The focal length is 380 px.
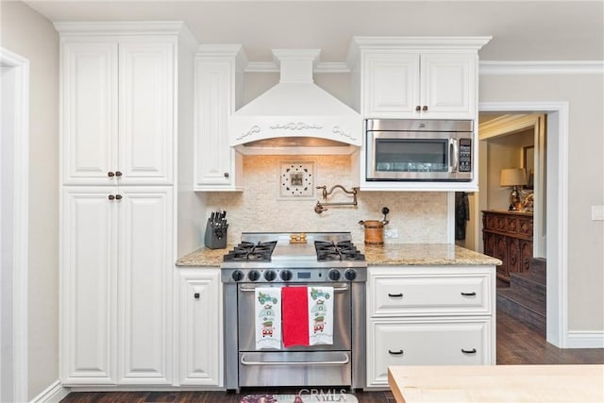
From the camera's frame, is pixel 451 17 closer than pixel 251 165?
Yes

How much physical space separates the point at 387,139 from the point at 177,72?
4.91 ft

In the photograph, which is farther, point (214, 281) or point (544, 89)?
point (544, 89)

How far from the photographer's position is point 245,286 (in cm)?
243

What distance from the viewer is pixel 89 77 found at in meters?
2.47

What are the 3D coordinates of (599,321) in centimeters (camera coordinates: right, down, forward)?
(259, 104, 329)

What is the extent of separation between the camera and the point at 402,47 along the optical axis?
2682 millimetres

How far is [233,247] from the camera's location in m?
3.02

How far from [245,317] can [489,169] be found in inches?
214

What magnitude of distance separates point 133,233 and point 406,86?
2.12 meters

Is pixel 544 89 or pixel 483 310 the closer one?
pixel 483 310

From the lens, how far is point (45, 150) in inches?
91.9

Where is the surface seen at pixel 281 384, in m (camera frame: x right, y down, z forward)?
(-0.13, 1.19, 2.47)

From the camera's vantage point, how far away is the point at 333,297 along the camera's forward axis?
243 cm

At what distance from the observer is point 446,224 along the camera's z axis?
3.21 metres

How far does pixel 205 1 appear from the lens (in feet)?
7.11

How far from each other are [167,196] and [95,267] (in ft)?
2.13

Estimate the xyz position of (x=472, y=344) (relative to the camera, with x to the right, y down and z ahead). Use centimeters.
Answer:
(111, 93, 247)

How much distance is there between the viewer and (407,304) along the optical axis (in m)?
2.47

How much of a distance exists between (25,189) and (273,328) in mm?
1661

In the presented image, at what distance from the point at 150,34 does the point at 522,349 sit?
3.85m
